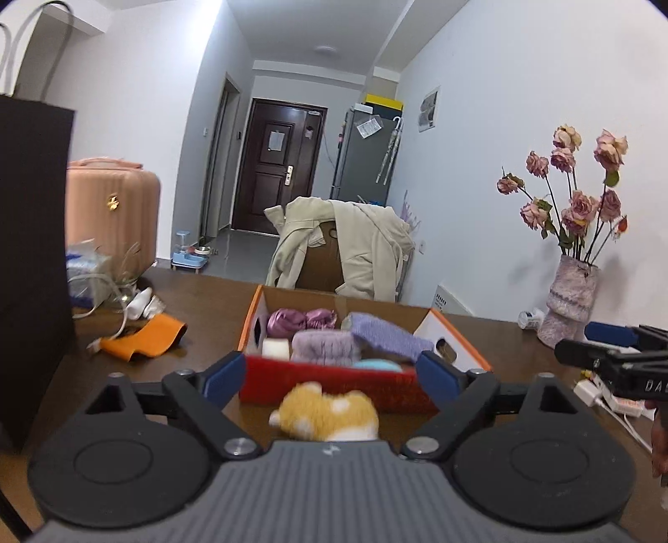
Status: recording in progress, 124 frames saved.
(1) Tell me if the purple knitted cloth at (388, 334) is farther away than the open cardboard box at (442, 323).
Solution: no
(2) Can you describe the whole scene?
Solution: A brown table in a white-walled room holds an open box of soft items, a plush toy, a vase of dried-looking pink flowers and various cables. Behind it are a chair with a cream garment draped over it, a pink case, a tall grey fridge-like cabinet and a dark brown door.
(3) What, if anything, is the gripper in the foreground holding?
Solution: It doesn't appear to be holding anything.
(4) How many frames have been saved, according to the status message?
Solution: 124 frames
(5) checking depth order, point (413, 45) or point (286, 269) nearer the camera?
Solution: point (286, 269)
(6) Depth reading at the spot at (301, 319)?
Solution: 0.502m
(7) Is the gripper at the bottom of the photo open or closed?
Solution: It is open.
